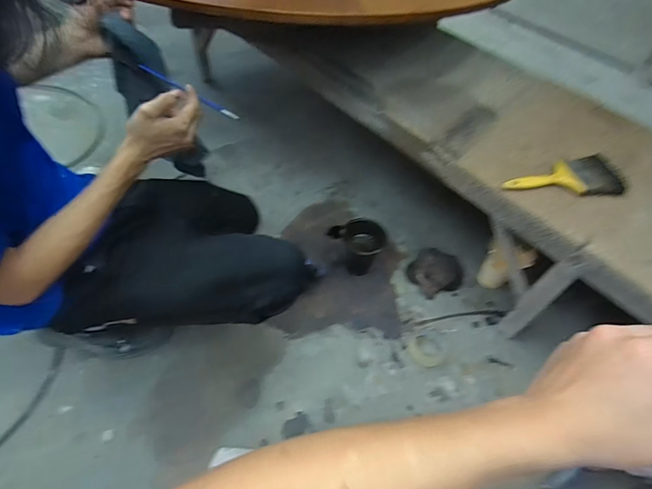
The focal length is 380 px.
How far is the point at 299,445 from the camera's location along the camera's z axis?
257mm

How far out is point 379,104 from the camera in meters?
0.91

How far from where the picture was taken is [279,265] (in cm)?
67.1

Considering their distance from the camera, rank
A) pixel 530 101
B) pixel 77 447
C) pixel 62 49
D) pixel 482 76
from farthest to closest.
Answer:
pixel 482 76
pixel 530 101
pixel 77 447
pixel 62 49

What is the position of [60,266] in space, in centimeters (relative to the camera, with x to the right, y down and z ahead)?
(-40.4, 3.3, 57.9)

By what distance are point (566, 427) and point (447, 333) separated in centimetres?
70.7

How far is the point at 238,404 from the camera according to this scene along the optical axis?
0.82 meters

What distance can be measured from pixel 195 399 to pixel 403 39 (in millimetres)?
1115

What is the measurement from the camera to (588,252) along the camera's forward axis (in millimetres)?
687

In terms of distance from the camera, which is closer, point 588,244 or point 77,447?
point 588,244

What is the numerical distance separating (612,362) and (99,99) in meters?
1.88

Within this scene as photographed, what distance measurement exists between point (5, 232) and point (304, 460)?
0.52m

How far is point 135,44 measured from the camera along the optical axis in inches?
26.39

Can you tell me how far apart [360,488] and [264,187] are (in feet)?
3.78

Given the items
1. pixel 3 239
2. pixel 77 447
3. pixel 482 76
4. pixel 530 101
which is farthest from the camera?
pixel 482 76

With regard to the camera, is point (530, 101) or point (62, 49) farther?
point (530, 101)

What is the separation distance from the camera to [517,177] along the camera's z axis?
76.2 cm

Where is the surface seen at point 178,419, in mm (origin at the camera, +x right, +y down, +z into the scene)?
(-314, 373, 810)

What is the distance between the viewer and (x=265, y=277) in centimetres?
66.6

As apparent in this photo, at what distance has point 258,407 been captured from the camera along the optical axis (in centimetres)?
82.7

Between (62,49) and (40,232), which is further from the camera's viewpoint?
(62,49)

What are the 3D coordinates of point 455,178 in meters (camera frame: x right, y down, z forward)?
(0.277, -0.142, 0.814)

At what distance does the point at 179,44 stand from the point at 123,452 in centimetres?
174.7
